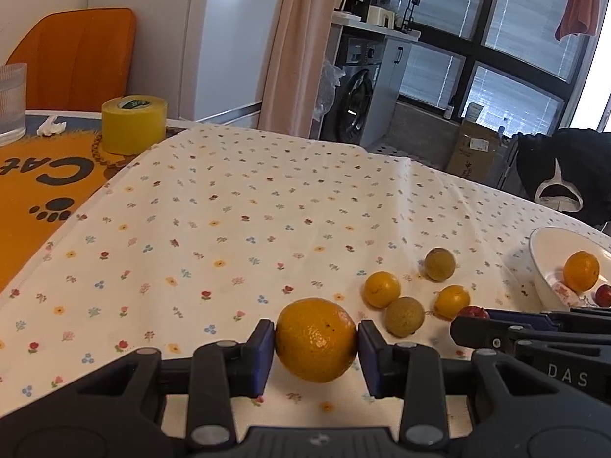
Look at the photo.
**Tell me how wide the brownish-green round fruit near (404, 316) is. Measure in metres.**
0.027 metres

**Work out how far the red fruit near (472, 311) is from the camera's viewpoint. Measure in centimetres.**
20.7 centimetres

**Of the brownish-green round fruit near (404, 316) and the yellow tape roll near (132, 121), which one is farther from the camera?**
the yellow tape roll

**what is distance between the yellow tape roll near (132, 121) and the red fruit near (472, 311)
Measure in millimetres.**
368 millimetres

